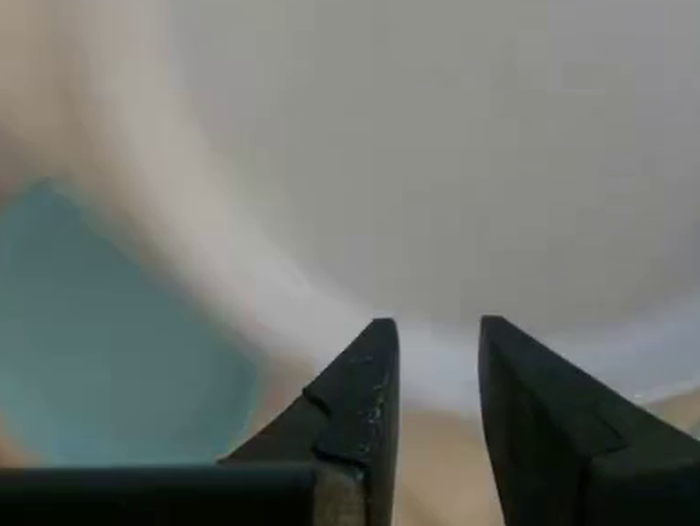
[request] Camera distance of the spot at 0,372? Use a full sentence.
[reply] The distance between the lens and the spot at 0,372 is 37.7 cm.
[request] how far away is the spot at 50,111 from the camera in this shot
Use a full sentence.
[reply] The spot at 50,111 has a depth from the camera of 33.9 cm.
[request] For the spot at 75,53 and the spot at 295,437, whose distance to the camera is larger? Use a full sentence.
[reply] When the spot at 75,53 and the spot at 295,437 are compared by camera distance, the farther is the spot at 75,53.
[request] In this picture, how far from the camera is the spot at 166,372? Tell me briefly.
[reply] The camera depth at the spot at 166,372 is 35.1 cm.
